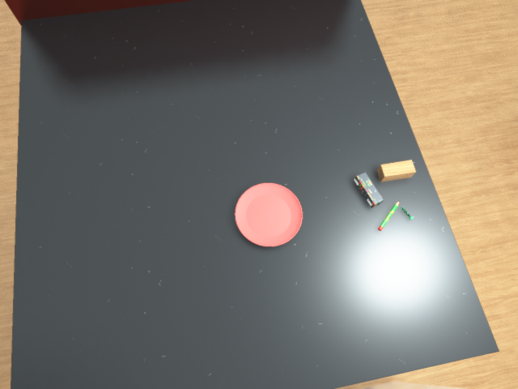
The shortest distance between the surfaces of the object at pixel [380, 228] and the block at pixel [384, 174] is 2.4 inches.
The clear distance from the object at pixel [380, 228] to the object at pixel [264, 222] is 7.6 inches.
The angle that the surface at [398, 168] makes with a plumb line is 90°.
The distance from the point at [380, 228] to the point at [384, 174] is 5.6 inches.
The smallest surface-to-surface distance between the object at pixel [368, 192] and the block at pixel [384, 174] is 1.3 inches.
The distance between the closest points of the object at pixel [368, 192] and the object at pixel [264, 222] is 6.5 inches.
